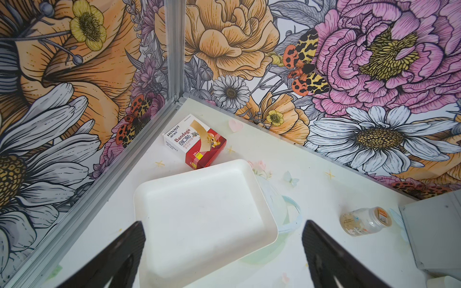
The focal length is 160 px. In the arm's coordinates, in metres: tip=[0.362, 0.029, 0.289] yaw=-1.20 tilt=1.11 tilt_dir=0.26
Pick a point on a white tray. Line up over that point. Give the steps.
White tray: pixel (199, 212)
Going straight down, the gripper lands at: (195, 254)
Error right in the image ≈ 0.001 m
Error up in the image ≈ 0.075 m
Image right, in the arm's axes = (cos(yaw), sin(yaw)) = (cos(-1.20), sin(-1.20)) = (0.362, -0.932)
Image up, in the arm's axes = (-sin(yaw), cos(yaw)) = (0.932, 0.362)
Move = error right × image right + error up × image up = 0.001 × (0.362, -0.932) + 0.075 × (0.932, 0.362) = (0.070, 0.026) m
Goal = tip + move = (0.362, 0.029) + (0.070, 0.026) = (0.432, 0.055) m
Length of the move = √(0.070² + 0.026²) = 0.075 m
Lined up before the move (within 0.02 m)? 0.075 ≥ 0.02, so no
